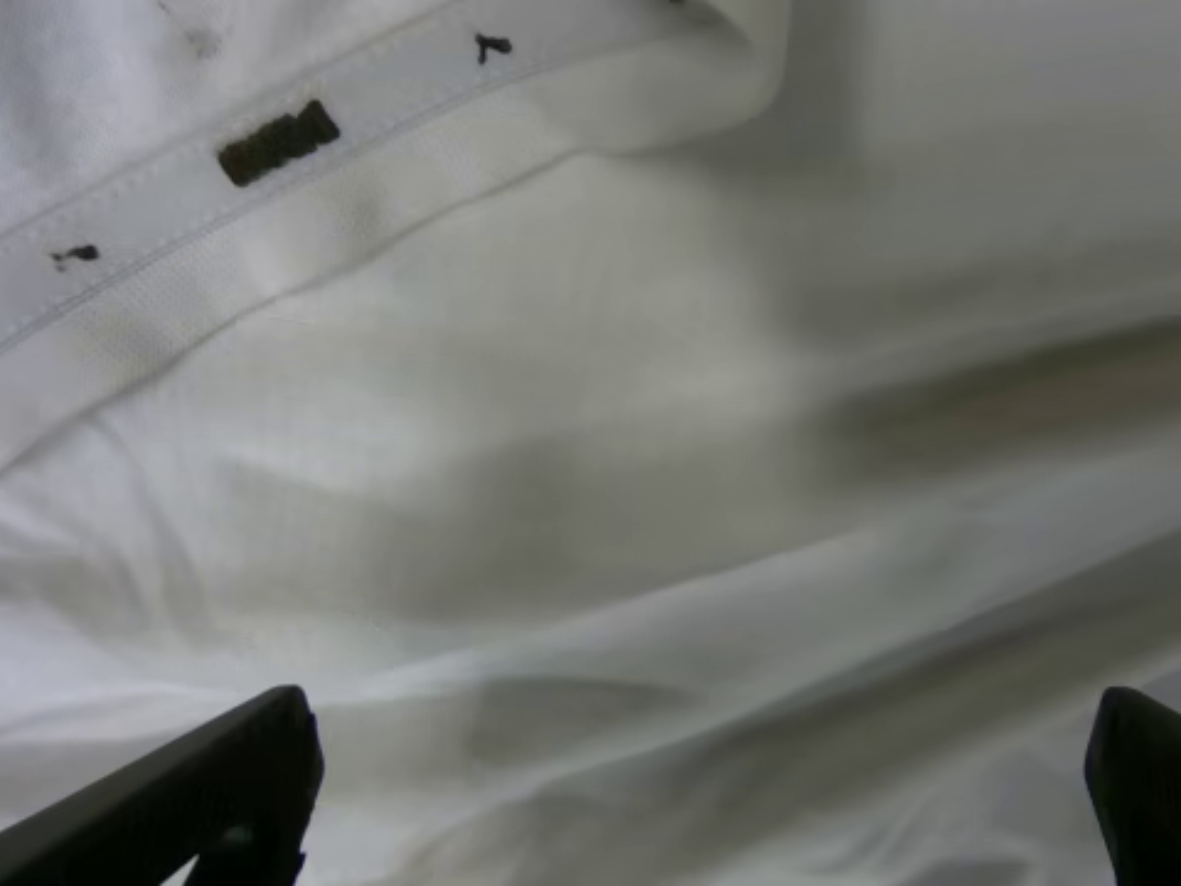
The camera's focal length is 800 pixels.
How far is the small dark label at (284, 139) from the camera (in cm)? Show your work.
Real size ≈ 1.5 cm
Endpoints: (224, 169), (330, 117)
Size in the image = sqrt((330 - 224)^2 + (169 - 117)^2) = 118 px
Distance = focal length * real size / size in the image = 800 * 1.5 / 118 = 10.2 cm
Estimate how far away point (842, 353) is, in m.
0.121
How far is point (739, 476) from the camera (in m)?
0.129
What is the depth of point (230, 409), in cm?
11.3
